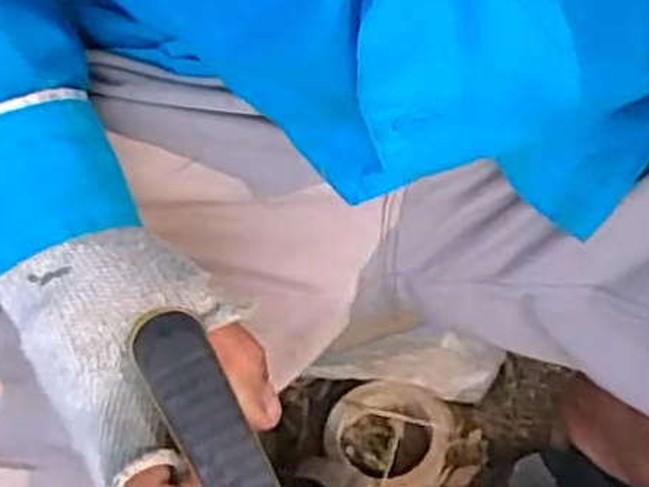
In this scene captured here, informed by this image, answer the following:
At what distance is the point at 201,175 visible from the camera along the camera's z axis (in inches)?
17.35

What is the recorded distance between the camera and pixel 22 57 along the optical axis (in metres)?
0.396

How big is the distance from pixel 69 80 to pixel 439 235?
183 mm

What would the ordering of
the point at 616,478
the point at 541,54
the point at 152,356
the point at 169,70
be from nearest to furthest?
1. the point at 541,54
2. the point at 152,356
3. the point at 169,70
4. the point at 616,478

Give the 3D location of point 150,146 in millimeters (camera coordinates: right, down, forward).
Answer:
(-75, -42, 430)

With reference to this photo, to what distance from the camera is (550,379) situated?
0.712 m

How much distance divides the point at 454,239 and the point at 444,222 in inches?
0.40

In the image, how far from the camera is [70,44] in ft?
1.360

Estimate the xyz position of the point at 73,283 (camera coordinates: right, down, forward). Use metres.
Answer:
(-0.095, 0.015, 0.376)

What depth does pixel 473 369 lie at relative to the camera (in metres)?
0.648

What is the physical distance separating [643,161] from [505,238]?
0.235ft

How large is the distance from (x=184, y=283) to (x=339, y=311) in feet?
0.407

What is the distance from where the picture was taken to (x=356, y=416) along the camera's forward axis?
2.239 feet

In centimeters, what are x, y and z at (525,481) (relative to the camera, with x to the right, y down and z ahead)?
(12.9, 15.3, 64.7)

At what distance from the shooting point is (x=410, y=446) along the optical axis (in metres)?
0.671

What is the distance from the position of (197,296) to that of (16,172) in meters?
0.083

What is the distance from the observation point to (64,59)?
40.9cm

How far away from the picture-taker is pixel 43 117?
1.280 feet

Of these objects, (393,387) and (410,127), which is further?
(393,387)

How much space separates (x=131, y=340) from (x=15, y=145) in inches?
3.46

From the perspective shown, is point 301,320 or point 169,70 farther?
point 301,320

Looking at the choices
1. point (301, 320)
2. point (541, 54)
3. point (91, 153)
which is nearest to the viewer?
point (541, 54)

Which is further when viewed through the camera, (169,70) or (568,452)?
(568,452)
